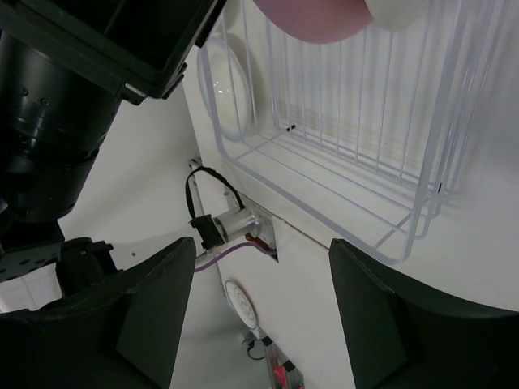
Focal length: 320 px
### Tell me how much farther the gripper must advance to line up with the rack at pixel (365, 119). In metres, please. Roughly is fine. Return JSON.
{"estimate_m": 0.23}

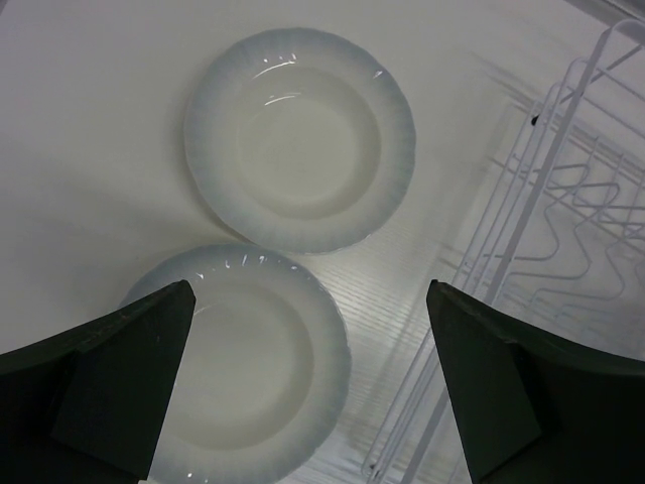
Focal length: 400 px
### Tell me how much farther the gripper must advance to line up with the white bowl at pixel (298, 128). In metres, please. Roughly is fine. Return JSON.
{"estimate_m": 0.21}

